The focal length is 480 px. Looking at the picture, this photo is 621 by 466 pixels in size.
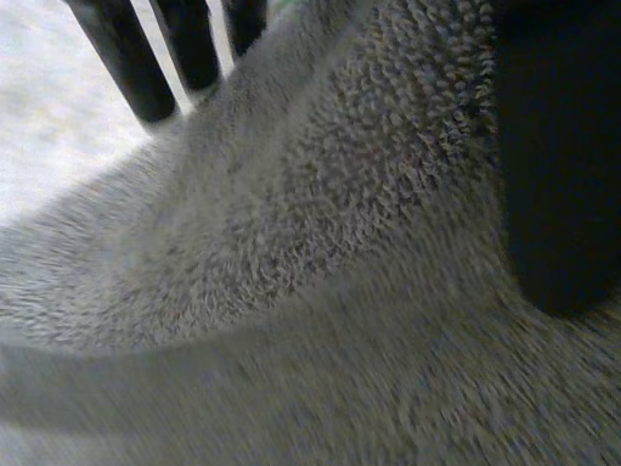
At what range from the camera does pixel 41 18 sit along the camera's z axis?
662 millimetres

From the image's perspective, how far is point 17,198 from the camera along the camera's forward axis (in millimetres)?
610

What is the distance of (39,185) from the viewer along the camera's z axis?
2.092ft

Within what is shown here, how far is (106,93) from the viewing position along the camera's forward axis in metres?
0.748

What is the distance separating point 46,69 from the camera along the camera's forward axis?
26.06 inches

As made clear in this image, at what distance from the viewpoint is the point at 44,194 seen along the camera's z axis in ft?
2.110

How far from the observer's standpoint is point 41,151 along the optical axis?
2.118 ft

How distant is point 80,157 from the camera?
0.697 metres

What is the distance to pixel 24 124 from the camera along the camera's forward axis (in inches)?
24.70

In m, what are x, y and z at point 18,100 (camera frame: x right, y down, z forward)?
(-0.375, -0.171, 0.624)

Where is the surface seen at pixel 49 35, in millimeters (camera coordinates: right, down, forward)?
(-364, -276, 671)
